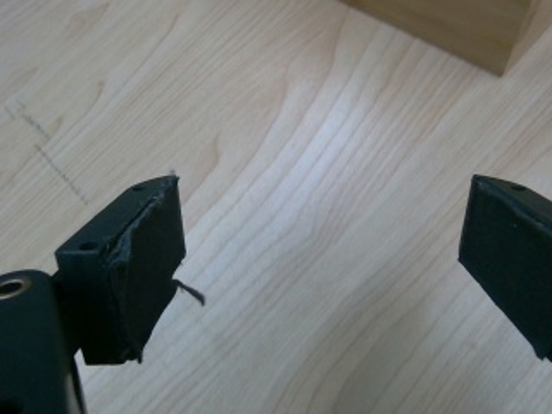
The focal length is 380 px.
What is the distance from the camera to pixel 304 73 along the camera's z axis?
0.653ft

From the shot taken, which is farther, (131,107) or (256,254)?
(131,107)

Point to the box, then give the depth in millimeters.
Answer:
(464, 30), 165 millimeters

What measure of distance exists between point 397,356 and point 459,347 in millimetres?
22

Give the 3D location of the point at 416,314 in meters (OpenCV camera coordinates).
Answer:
(0.052, 0.040, 0.136)

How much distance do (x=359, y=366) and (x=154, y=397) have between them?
8.1 centimetres

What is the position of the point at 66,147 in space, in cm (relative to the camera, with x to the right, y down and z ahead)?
(-11.9, -3.4, 22.0)

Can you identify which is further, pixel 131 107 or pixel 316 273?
pixel 131 107

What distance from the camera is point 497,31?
0.506ft

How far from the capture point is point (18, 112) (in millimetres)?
244

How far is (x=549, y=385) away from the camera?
11.7cm

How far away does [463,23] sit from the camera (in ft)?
0.54

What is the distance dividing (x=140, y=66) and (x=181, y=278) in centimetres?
14.2

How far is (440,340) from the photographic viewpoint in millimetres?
131

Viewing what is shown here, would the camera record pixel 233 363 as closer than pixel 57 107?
Yes

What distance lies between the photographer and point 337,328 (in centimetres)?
14.2

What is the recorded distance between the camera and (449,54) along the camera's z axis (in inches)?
7.13

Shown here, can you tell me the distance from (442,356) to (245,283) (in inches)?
3.15
